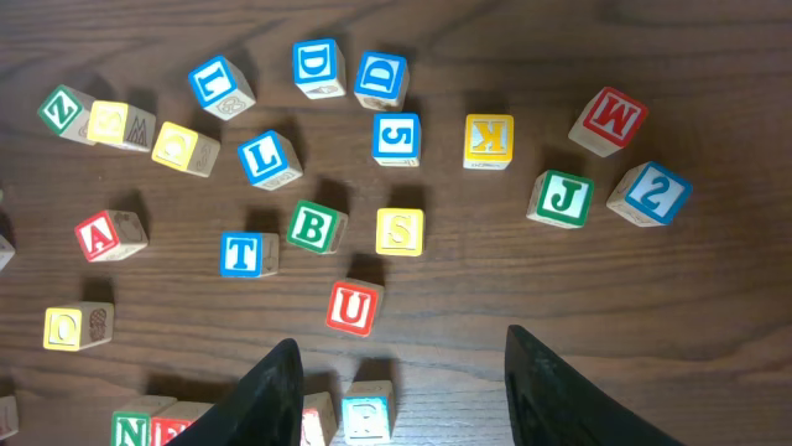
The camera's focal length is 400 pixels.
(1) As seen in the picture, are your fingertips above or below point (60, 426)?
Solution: The fingertips appear above point (60, 426) in the picture.
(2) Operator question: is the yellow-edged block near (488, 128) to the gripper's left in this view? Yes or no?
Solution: no
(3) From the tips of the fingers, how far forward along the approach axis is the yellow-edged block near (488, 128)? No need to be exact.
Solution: That'd be 19 cm.
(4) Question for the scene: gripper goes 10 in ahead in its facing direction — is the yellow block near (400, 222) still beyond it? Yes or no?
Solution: no
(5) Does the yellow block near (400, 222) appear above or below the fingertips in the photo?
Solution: The yellow block near (400, 222) appears above the fingertips in the photo.
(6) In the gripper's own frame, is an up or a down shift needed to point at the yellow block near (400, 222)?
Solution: The gripper should go down.
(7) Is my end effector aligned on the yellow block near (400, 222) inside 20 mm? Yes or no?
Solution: no
